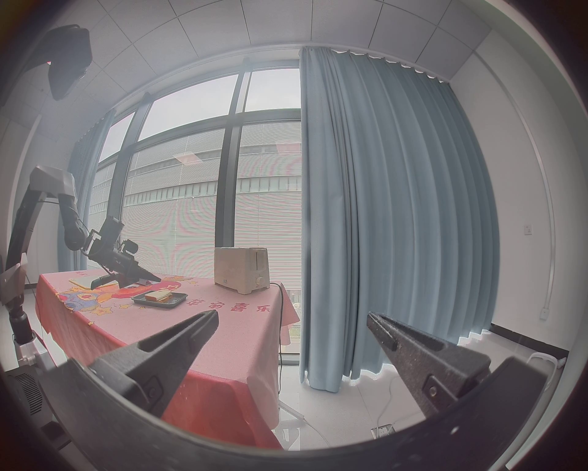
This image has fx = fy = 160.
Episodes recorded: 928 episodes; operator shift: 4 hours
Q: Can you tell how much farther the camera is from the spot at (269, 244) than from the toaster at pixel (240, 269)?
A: 55.9 cm
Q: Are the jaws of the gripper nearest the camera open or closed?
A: open
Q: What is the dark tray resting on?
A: the table with the cloth over it
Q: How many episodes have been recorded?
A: 928 episodes
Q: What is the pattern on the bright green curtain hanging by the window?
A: The curtain is not bright green; it is a plain greyish blue.
